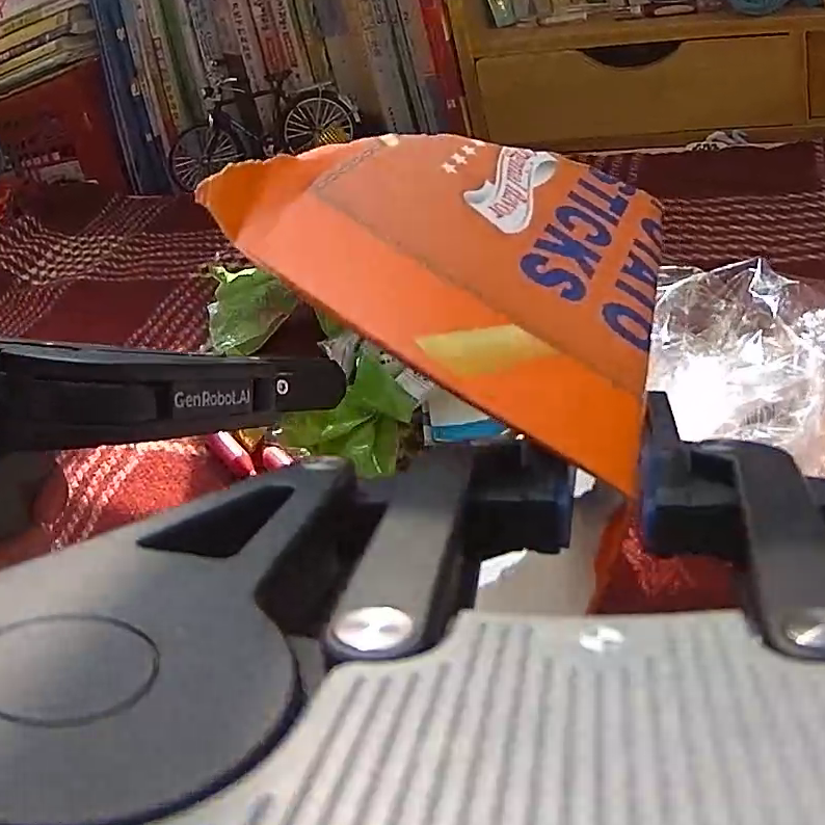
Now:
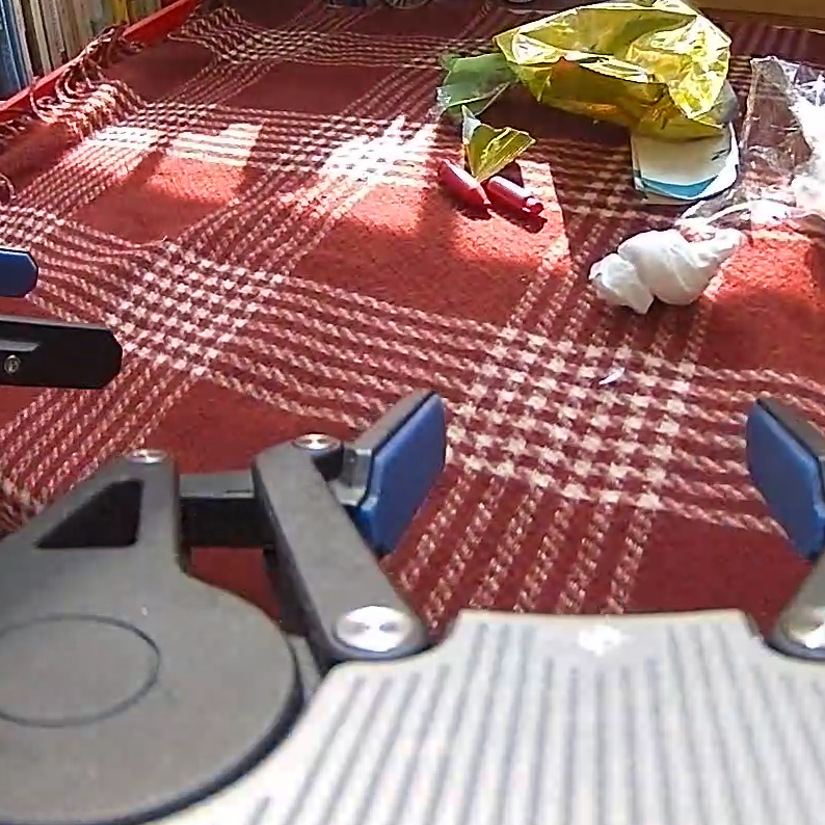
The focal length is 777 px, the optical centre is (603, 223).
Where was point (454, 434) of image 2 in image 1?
hidden
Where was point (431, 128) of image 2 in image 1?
hidden
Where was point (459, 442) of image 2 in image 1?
hidden
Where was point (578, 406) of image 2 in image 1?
hidden
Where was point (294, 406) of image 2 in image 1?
hidden
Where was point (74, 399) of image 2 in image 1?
out of view
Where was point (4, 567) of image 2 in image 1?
on the gripper
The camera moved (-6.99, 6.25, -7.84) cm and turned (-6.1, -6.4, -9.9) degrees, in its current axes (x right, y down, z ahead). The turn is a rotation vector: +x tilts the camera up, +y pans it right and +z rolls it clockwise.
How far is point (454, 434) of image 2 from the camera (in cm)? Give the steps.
Same point in image 1: hidden, so can't triangulate
Estimated depth ≈ 28.1 cm
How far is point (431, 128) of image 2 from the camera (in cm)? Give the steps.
Same point in image 1: hidden, so can't triangulate
Estimated depth ≈ 48.6 cm
